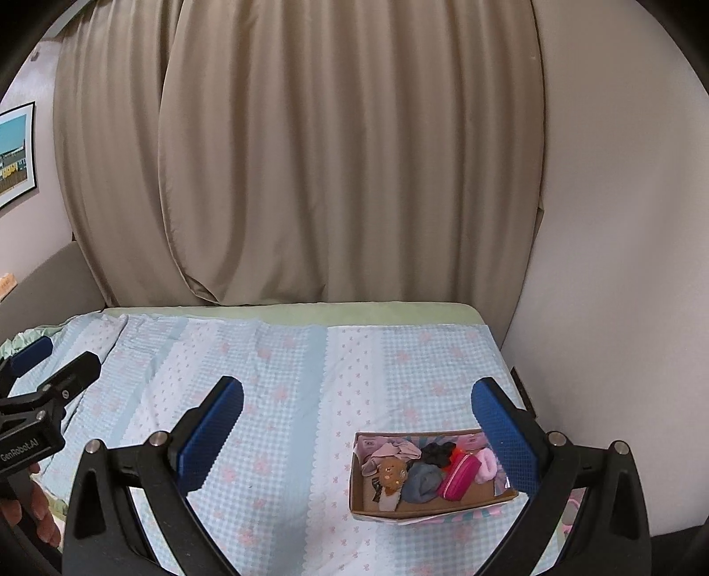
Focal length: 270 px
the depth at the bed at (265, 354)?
About 30.9 inches.
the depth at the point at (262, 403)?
About 25.2 inches.
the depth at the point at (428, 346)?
About 31.6 inches.
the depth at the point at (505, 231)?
About 32.4 inches.
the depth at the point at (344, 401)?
About 25.6 inches.
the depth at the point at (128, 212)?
About 29.0 inches.
